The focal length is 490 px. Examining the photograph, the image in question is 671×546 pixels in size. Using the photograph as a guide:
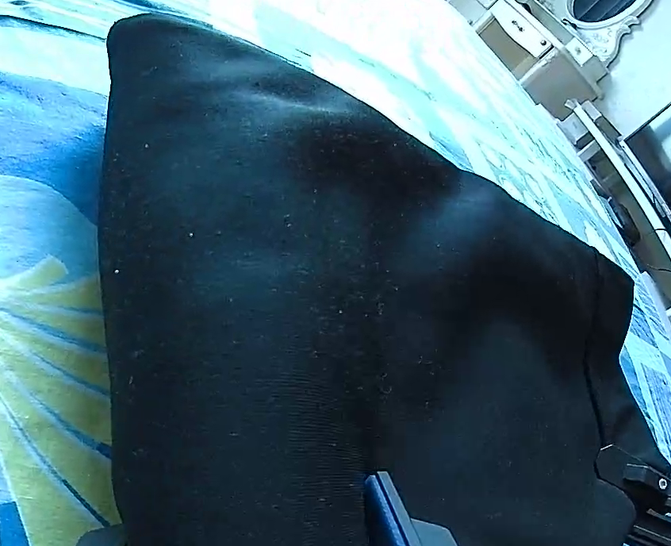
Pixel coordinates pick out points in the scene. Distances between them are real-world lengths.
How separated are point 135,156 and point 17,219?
0.168 feet

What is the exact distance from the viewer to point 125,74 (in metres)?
0.143

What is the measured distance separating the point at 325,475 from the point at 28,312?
0.093 m

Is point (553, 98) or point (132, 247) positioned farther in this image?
point (553, 98)

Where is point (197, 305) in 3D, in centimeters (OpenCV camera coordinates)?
(-2.8, 0.6, 9.7)

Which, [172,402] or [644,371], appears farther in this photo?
[644,371]

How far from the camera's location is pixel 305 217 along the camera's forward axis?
0.411 ft

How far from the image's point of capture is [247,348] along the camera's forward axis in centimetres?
9.6

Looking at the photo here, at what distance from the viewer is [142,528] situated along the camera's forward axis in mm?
75

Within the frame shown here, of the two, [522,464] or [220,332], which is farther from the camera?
[522,464]

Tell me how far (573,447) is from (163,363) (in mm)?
200

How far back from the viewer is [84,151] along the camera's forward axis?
16.7 centimetres

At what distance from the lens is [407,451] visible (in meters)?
0.142

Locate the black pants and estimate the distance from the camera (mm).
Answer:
(307, 328), 107 mm

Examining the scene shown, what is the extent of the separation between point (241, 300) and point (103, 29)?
0.220 m

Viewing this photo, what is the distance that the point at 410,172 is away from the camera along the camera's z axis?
17.8cm

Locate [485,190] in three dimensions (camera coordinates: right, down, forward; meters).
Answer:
(0.069, -0.039, 0.215)

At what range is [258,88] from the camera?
0.149 m
